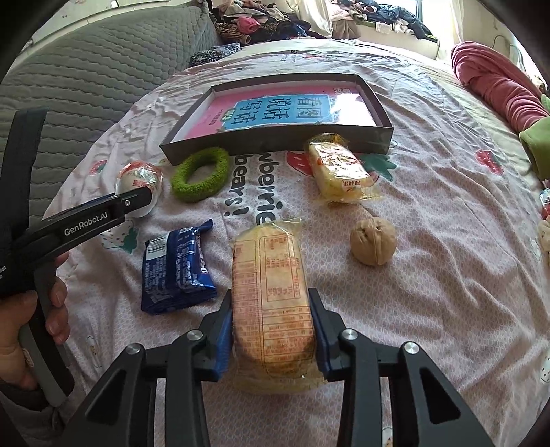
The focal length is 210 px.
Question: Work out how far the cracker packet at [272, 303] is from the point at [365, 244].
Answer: 2.8 inches.

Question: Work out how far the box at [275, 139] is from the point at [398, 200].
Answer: 5.9 inches.

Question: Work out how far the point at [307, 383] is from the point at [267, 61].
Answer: 30.4 inches.

